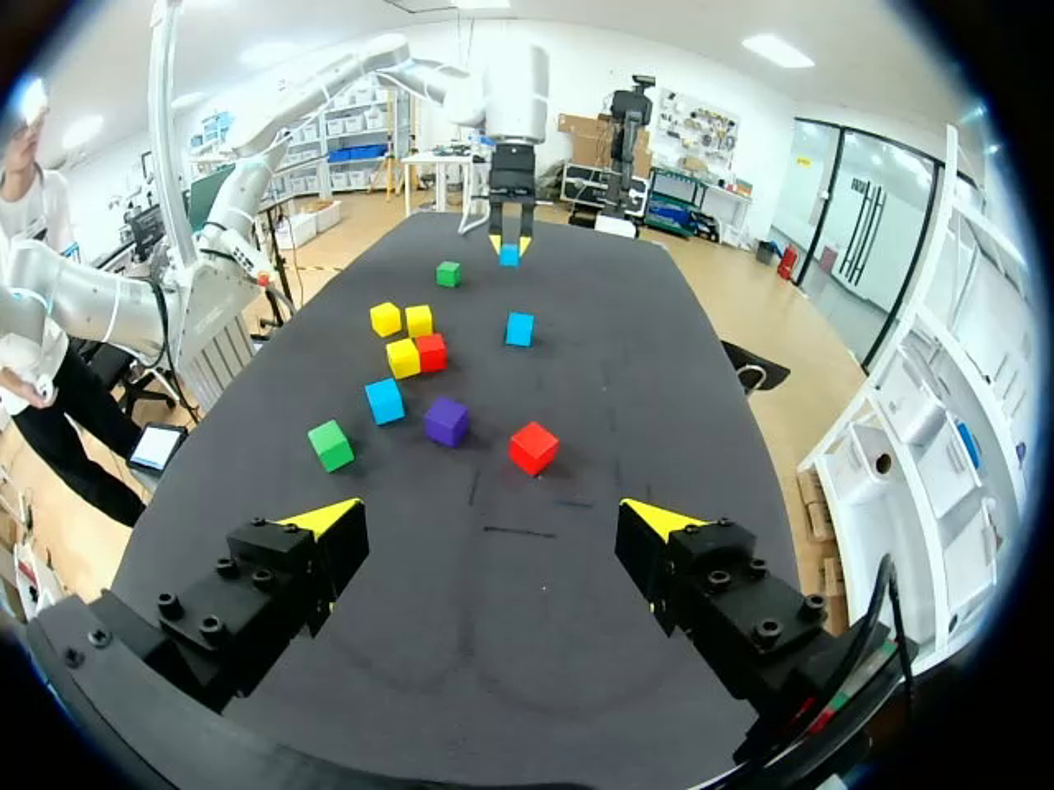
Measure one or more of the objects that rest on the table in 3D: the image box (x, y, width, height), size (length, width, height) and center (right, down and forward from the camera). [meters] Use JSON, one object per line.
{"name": "green cube", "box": [308, 420, 46, 52], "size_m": [0.033, 0.031, 0.030], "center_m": [-0.173, 0.050, 0.275]}
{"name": "red cube", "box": [509, 421, 51, 55], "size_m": [0.034, 0.032, 0.026], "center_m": [0.006, 0.050, 0.303]}
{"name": "purple cube", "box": [425, 397, 44, 51], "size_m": [0.034, 0.030, 0.029], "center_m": [-0.072, 0.028, 0.313]}

